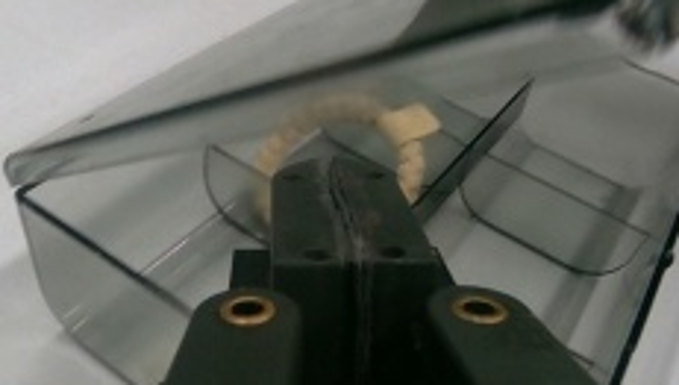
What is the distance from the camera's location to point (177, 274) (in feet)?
0.589

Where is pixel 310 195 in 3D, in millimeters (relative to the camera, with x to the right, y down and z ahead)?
(-5, 1, 106)

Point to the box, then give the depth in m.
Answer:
(612,198), 0.249 m

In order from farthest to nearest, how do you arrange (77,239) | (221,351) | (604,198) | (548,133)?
(548,133) > (604,198) > (77,239) > (221,351)

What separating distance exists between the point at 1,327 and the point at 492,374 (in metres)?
0.137

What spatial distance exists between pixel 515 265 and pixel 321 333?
0.138m

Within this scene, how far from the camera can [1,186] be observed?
193mm

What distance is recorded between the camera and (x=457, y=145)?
254mm

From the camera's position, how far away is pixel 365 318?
0.282 ft

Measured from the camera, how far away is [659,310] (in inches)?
8.19

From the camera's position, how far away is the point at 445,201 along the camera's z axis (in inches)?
8.89

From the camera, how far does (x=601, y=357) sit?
7.39 inches

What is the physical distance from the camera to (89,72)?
0.808 ft

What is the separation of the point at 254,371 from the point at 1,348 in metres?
0.117

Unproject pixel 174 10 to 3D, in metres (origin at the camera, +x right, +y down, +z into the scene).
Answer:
(-0.075, -0.082, 0.294)

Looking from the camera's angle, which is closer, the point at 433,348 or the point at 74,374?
the point at 433,348

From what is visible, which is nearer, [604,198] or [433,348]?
[433,348]
